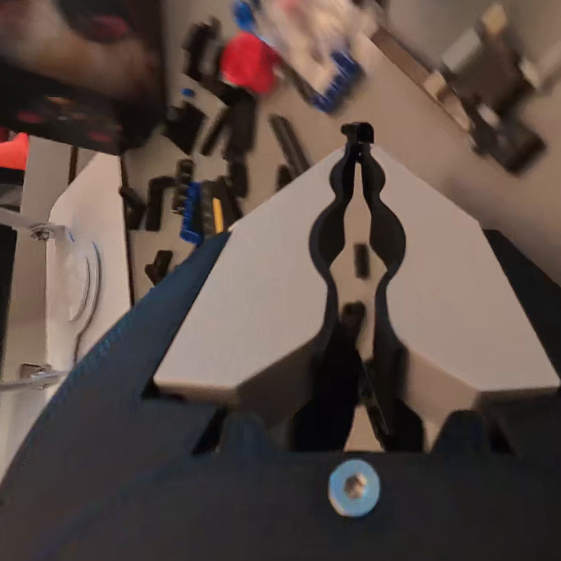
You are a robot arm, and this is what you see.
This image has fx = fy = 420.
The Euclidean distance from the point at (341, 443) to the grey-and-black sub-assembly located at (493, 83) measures 16.5 centimeters.
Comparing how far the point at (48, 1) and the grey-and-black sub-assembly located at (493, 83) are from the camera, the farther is the point at (48, 1).
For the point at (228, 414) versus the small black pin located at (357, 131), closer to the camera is the point at (228, 414).
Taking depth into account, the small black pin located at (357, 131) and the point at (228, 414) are 10.3 centimeters apart.
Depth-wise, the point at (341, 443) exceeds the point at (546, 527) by 15.6 centimeters.
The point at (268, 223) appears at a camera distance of 9.9 centimeters.
